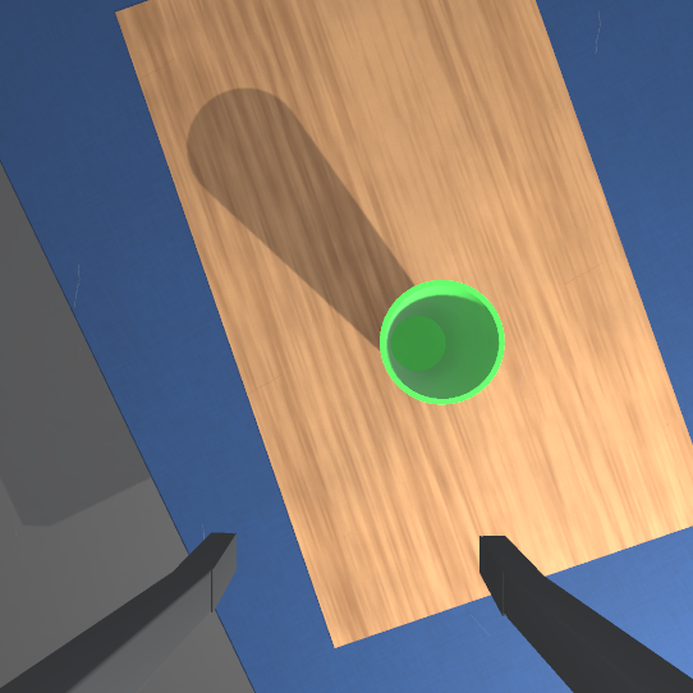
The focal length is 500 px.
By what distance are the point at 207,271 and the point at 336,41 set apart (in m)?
0.20

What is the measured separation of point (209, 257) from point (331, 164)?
0.378ft

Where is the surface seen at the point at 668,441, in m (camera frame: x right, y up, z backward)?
(0.237, -0.070, -0.365)

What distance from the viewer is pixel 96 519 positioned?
1237 millimetres

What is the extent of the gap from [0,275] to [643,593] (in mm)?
1439

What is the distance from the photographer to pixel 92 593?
123.7 centimetres

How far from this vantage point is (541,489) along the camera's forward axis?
366 millimetres

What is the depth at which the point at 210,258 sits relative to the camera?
37.1 centimetres

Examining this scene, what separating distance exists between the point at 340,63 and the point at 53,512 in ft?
4.24

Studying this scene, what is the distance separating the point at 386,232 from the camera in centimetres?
36.8

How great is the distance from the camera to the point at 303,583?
1.215ft

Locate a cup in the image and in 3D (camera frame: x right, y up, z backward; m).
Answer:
(441, 342), at (0.070, 0.003, -0.364)

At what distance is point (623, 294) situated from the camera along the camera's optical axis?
366 millimetres

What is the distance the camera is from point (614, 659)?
87 millimetres

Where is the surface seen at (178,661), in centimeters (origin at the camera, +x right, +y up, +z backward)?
(-41.6, -78.0, -123.3)
